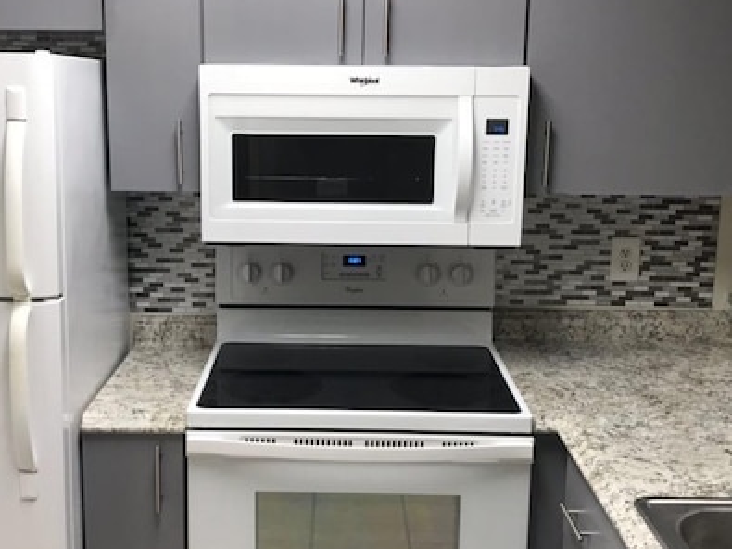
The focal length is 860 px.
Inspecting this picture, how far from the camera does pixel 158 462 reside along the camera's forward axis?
6.01 feet

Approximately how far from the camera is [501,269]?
7.87 ft

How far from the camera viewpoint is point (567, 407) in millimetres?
1913

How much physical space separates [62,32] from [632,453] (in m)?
1.70

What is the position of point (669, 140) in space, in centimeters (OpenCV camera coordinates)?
(69, -31, 202)

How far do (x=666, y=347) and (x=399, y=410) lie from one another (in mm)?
932

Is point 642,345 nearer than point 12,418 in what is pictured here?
No

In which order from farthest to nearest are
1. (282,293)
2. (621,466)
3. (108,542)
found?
(282,293), (108,542), (621,466)

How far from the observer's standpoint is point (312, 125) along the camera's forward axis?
193 cm

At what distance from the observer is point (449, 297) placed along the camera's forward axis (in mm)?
2297

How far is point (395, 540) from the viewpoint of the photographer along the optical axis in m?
1.88

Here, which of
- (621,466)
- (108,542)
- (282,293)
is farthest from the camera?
(282,293)

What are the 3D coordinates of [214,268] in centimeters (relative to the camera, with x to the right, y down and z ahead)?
(-42, -2, 236)

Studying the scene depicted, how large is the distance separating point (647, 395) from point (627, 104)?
26.2 inches

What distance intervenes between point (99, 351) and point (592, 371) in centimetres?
120

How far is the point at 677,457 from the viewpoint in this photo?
1.62 meters

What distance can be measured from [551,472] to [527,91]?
2.72ft

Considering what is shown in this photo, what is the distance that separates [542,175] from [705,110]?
0.39m

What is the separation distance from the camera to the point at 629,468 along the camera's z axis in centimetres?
156

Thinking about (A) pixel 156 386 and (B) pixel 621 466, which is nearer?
(B) pixel 621 466

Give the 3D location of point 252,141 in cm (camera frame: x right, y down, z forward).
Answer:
(-26, -30, 195)

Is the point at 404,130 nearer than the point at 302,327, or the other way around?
the point at 404,130

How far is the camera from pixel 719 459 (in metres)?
1.62
